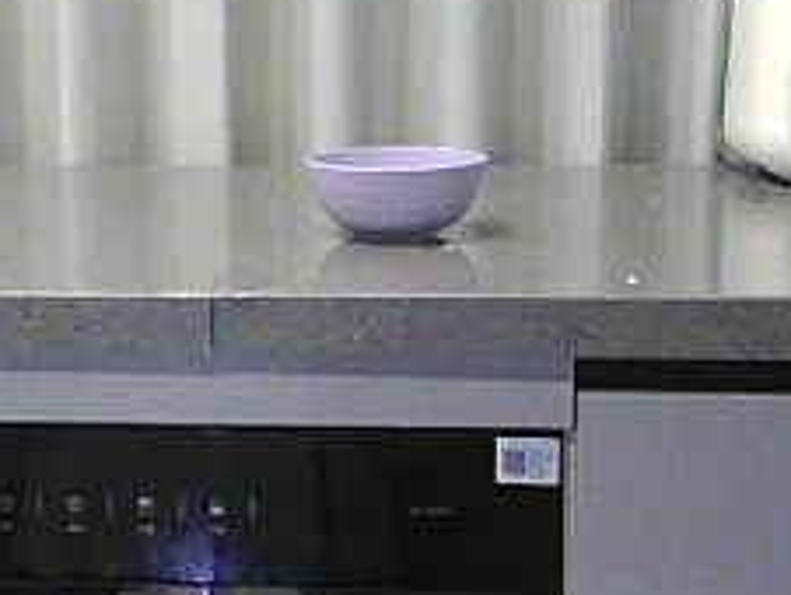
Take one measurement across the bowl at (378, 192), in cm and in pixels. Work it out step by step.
Physical size ~ 10.9 cm
Edges: (320, 192), (474, 192)
Size in pixels = 474 - 320 = 154 px
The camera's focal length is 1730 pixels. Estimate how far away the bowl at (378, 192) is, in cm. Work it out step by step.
Distance from the camera = focal length * physical size / size in pixels = 1730 * 10.9 / 154 = 122.4 cm
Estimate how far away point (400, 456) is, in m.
1.093
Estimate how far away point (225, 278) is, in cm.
112.6
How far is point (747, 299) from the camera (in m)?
1.038
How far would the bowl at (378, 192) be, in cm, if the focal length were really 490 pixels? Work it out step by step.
Distance from the camera = focal length * physical size / size in pixels = 490 * 10.9 / 154 = 34.7 cm
